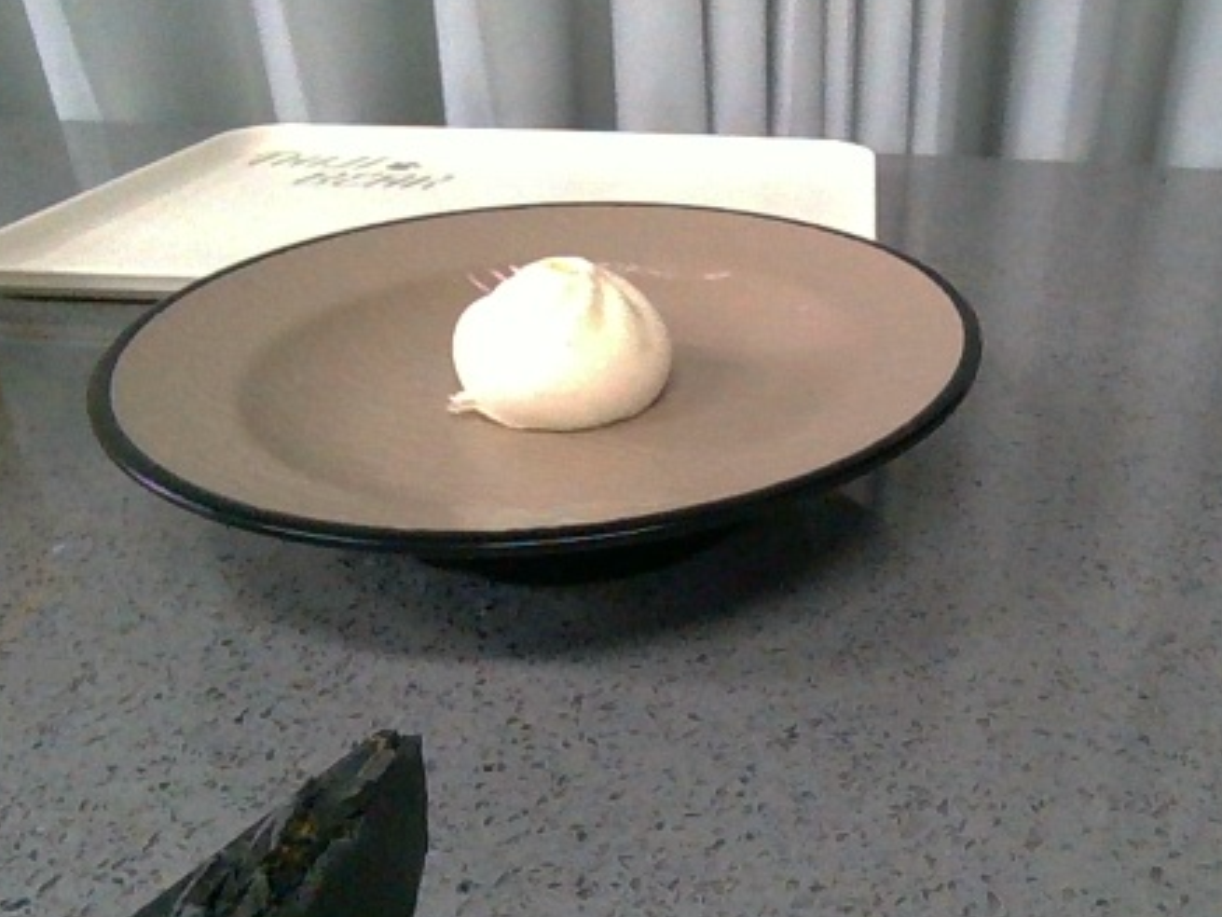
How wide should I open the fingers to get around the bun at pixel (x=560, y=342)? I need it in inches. About 2.3 inches
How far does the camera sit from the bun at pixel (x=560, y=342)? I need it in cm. About 28.4 centimeters
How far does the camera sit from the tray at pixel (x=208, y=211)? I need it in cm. About 55.5 centimeters
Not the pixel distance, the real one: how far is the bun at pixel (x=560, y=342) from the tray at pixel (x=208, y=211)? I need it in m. About 0.370 meters
